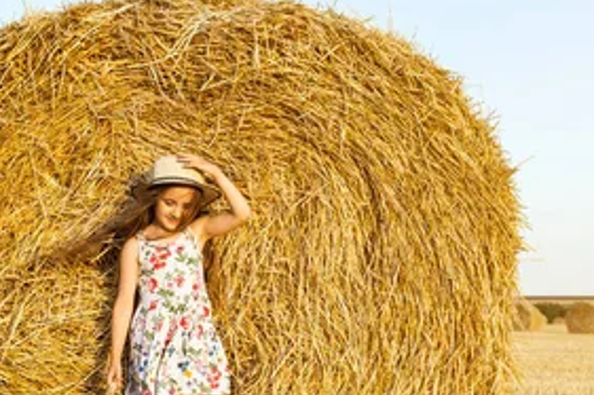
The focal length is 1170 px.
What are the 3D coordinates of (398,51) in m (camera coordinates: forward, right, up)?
(5.46, 0.46, 0.67)

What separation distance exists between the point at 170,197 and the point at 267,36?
890 millimetres

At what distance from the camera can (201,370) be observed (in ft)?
16.1

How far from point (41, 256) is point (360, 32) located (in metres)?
1.78

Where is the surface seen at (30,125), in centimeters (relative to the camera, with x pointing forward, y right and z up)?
(525, -122, 33)

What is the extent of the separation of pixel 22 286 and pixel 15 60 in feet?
3.38

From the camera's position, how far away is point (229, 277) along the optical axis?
526 centimetres

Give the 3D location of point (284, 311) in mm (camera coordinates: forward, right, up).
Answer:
(5257, -58, -513)

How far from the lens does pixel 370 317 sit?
530 centimetres

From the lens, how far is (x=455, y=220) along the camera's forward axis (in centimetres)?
540

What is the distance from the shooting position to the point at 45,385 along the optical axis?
5.20 metres

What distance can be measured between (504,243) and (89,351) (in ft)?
6.50

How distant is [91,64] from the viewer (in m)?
5.26

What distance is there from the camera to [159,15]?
531cm

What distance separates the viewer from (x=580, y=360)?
14.8 metres

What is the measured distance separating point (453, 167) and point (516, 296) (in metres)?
0.69

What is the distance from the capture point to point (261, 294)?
5259 millimetres

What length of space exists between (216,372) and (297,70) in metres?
1.41
